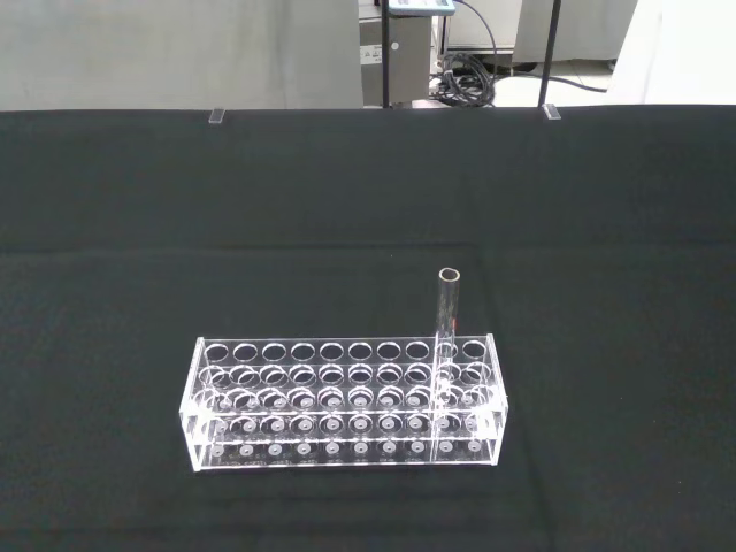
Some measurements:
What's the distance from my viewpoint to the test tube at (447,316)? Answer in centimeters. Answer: 55.7 cm
